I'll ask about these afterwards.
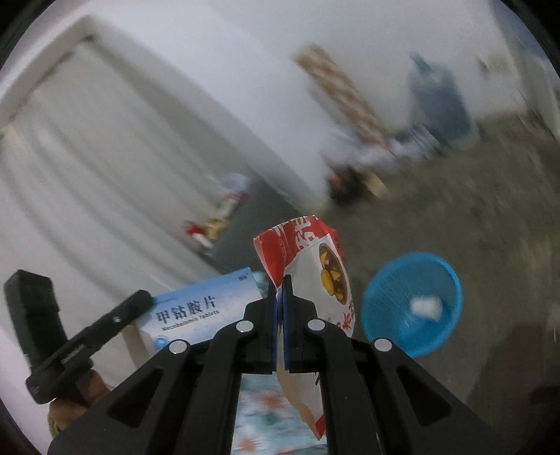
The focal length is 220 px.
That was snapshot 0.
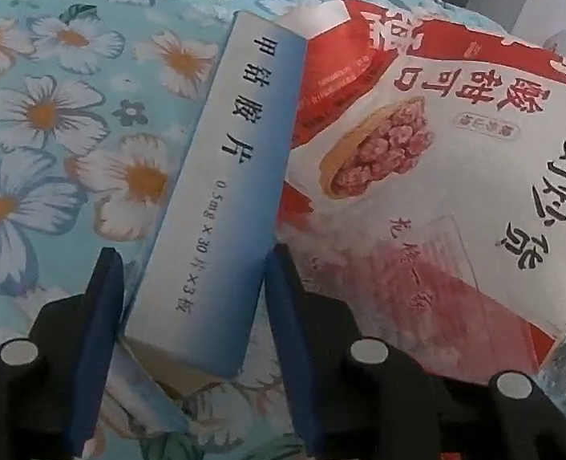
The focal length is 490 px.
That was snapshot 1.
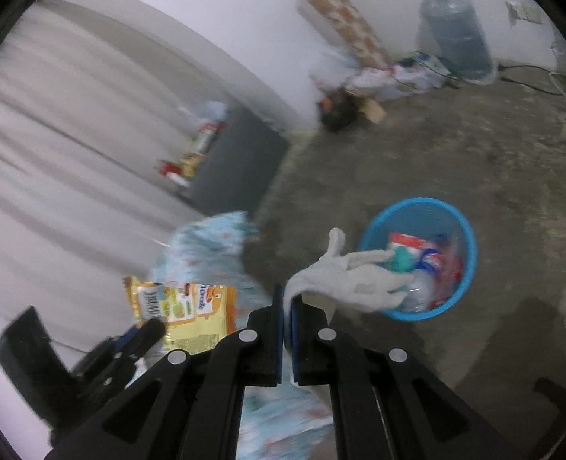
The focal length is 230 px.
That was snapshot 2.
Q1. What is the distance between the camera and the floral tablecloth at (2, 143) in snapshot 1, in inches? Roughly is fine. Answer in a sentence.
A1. The camera is 8 inches from the floral tablecloth at (2, 143) in snapshot 1.

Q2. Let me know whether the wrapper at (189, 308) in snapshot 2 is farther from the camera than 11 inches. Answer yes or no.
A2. No

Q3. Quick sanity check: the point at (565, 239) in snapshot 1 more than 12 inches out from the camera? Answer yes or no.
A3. No

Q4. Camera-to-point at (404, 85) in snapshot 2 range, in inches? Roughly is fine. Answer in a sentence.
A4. The depth is 30 inches.

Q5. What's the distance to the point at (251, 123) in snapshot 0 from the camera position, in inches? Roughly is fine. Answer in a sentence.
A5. That's 43 inches.

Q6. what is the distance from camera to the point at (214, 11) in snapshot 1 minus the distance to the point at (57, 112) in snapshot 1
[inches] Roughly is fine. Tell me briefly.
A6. Roughly 4 inches.

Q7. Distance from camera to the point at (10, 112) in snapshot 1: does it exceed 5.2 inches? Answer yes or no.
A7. Yes

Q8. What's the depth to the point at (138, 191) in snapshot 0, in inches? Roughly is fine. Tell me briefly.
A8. Somewhere near 44 inches.

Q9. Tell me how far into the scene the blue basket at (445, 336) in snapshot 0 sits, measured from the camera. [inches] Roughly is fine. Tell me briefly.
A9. About 11 inches from the camera.

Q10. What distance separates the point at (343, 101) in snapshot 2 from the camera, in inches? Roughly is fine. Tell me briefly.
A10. Around 36 inches.

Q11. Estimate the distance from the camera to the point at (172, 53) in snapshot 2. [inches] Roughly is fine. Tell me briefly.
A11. Roughly 37 inches from the viewpoint.

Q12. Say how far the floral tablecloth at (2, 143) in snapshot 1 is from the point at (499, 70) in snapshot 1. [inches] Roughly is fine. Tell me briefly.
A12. Approximately 9 inches.

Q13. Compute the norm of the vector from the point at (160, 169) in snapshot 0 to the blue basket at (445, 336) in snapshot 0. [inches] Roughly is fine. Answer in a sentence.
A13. It's about 61 inches.

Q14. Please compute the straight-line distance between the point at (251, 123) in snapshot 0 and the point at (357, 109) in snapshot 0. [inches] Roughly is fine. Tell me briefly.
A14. Close to 24 inches.

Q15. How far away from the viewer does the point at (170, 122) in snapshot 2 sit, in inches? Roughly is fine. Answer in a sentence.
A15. I'd say 45 inches.

